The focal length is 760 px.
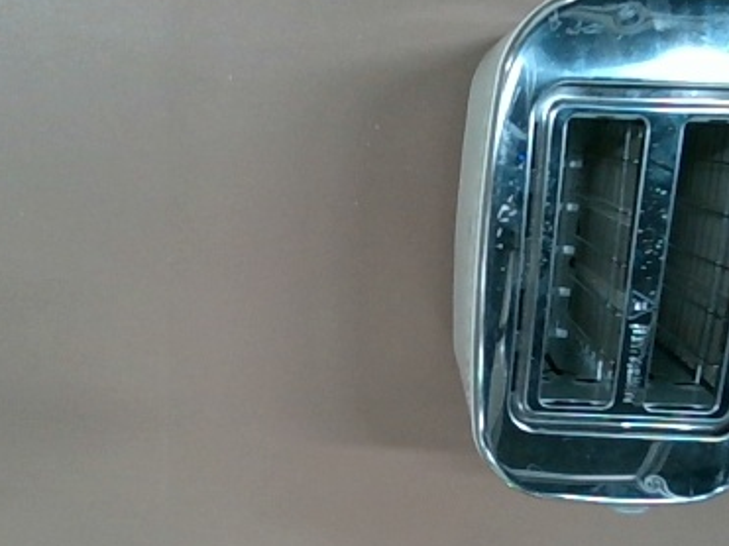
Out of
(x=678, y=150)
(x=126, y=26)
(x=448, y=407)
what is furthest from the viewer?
(x=448, y=407)

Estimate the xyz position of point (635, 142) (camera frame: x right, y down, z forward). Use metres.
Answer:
(0.125, -0.060, 0.360)

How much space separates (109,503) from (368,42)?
0.40 meters

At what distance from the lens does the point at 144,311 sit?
0.56 metres

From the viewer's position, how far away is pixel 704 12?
33.6 cm

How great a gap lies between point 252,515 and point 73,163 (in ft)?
0.97

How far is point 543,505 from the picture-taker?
0.58 m

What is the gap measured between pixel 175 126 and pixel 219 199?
0.186 feet

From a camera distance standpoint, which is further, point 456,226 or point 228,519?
point 228,519

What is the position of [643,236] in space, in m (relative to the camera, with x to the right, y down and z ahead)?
(0.128, -0.016, 0.355)

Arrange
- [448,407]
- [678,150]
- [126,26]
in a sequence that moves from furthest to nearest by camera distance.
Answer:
[448,407]
[126,26]
[678,150]

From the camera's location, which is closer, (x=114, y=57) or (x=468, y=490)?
(x=114, y=57)

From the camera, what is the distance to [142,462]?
22.93 inches

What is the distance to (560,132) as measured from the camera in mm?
349

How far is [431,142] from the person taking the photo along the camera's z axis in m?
0.53

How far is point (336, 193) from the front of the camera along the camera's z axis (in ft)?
1.77

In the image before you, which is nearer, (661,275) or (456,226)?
(661,275)

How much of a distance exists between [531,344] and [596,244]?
0.08 metres

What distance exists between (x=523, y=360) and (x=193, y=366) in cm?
28.5

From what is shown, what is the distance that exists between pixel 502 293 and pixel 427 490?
10.45 inches

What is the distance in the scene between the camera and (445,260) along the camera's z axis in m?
0.55

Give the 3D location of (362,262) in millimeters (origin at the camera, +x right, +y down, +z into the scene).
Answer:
(-2, -7, 548)

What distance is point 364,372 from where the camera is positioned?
0.56 m
